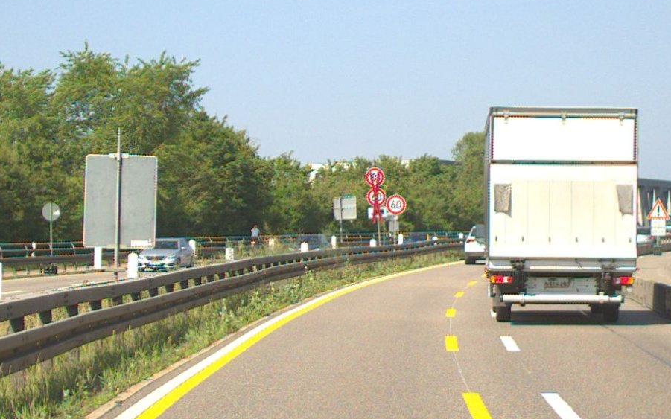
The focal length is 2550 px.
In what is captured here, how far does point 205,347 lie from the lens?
30.0 m

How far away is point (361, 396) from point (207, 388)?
65.7 inches

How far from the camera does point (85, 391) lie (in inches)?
876

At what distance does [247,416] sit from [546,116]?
19.6m

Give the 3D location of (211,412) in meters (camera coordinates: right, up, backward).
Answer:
(-1.00, -1.62, -20.46)

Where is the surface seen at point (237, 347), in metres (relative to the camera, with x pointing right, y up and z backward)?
(-1.17, -1.66, -30.73)

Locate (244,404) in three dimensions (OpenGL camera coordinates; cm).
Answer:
(-77, -163, -2147)

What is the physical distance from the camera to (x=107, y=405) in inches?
827

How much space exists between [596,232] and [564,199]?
70 centimetres

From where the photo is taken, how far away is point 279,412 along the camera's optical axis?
20.5m

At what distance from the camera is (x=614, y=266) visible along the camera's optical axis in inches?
1526

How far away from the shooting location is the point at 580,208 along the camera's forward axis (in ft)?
127

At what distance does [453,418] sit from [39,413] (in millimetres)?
3506

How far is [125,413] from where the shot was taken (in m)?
20.3

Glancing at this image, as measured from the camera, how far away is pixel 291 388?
23668mm

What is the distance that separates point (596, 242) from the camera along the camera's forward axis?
127ft
